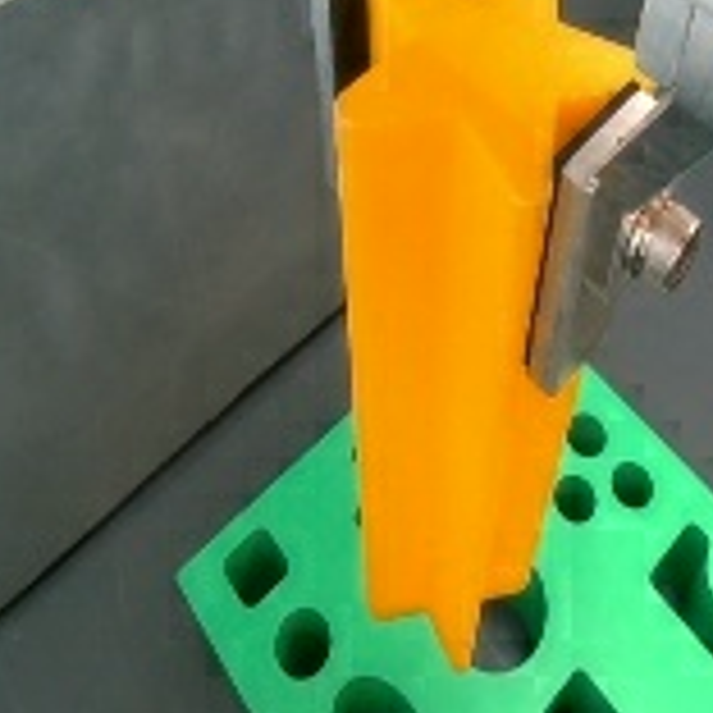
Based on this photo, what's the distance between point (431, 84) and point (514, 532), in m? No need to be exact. 0.10 metres.
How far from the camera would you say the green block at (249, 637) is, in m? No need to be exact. 0.34 metres.
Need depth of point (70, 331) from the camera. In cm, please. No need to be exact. 42 centimetres.
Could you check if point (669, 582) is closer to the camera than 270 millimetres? No.
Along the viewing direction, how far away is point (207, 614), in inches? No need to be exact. 14 inches.
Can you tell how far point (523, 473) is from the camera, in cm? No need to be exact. 17 centimetres.
